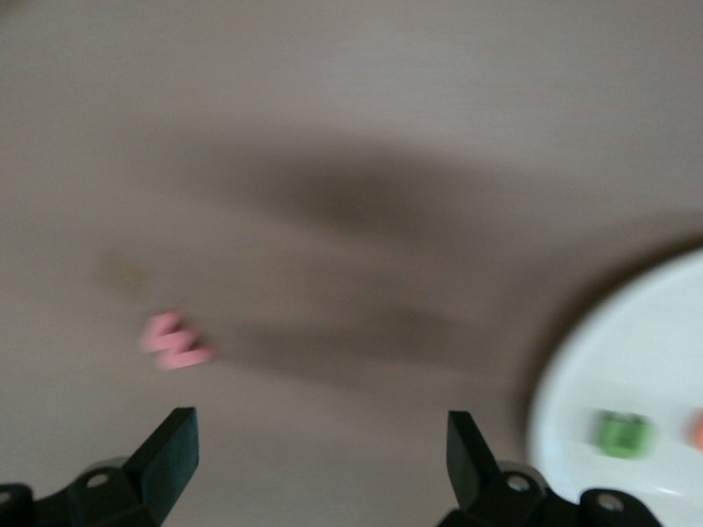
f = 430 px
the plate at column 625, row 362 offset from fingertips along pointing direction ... 4.9 centimeters
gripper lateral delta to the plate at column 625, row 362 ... right: 14.9 centimeters
